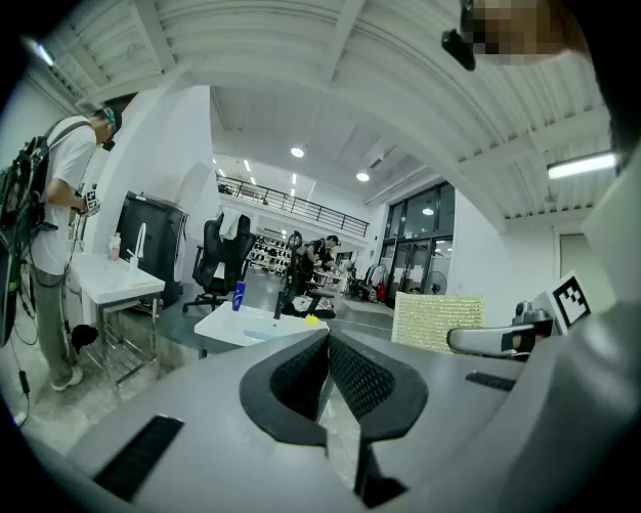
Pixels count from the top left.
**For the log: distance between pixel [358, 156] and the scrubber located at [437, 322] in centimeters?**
635 centimeters.

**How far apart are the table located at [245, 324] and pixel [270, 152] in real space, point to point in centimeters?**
685 centimeters.

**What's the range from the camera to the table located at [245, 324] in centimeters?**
76 centimeters.

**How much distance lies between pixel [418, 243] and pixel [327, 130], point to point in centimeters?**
489 centimeters.

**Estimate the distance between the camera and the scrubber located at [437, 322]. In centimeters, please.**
16 centimeters.

